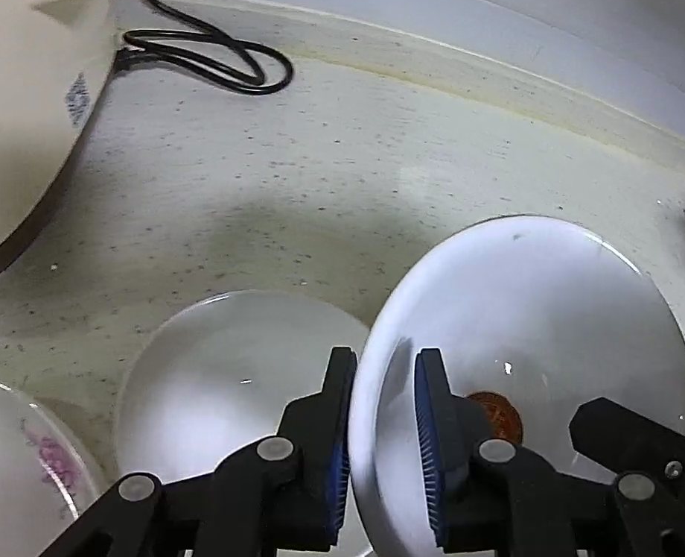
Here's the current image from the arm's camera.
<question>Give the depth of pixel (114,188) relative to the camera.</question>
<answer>Roughly 27.2 cm</answer>
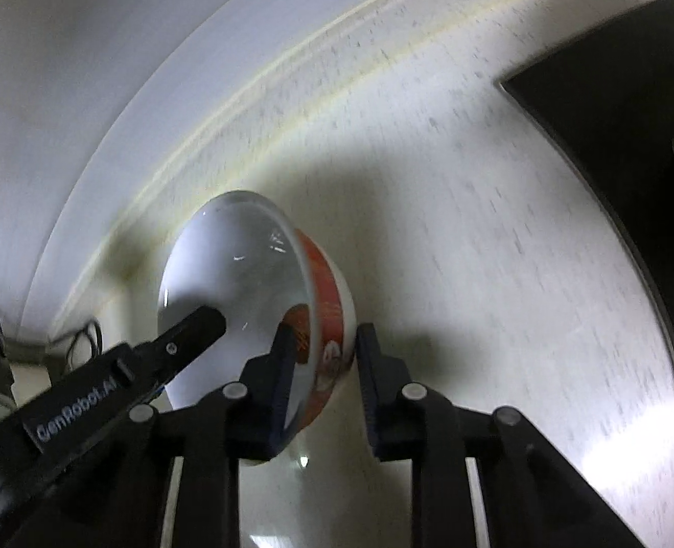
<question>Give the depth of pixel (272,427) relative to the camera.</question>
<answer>Roughly 6.8 cm</answer>
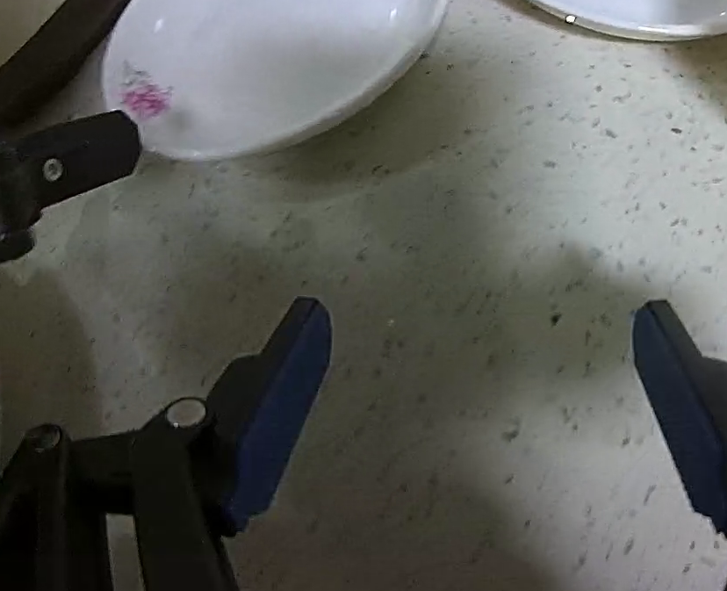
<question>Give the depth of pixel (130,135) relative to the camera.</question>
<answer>Roughly 12.9 cm</answer>
